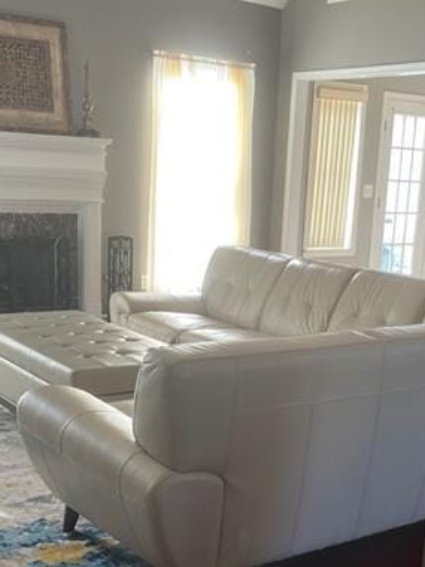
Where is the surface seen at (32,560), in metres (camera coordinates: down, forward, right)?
(0.93, 2.72, -0.61)

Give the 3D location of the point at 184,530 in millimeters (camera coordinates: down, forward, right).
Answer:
(687, 2258, -79)

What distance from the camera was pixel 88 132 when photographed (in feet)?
22.0

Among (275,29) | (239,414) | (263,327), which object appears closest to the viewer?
(239,414)

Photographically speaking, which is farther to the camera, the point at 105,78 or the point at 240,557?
the point at 105,78

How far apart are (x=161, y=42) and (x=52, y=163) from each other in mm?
1503

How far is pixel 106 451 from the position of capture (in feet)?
7.94

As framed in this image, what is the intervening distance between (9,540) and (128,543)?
623 millimetres

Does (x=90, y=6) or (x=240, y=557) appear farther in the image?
(x=90, y=6)

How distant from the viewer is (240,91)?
300 inches

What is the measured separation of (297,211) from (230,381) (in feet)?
19.0

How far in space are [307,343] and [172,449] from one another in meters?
0.51

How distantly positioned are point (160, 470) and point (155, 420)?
0.46ft

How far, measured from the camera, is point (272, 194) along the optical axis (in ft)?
26.2

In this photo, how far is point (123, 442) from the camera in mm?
2403

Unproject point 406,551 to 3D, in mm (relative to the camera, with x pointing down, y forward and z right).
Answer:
(986, 2975, 718)

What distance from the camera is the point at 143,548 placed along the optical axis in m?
2.35

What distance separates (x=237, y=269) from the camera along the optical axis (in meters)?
5.33

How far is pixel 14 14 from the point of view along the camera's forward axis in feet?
21.1

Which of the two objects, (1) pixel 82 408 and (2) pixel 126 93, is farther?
(2) pixel 126 93

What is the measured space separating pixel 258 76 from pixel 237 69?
0.24 meters

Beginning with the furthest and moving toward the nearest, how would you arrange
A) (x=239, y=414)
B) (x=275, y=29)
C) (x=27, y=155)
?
(x=275, y=29)
(x=27, y=155)
(x=239, y=414)

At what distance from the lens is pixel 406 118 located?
8.92 metres
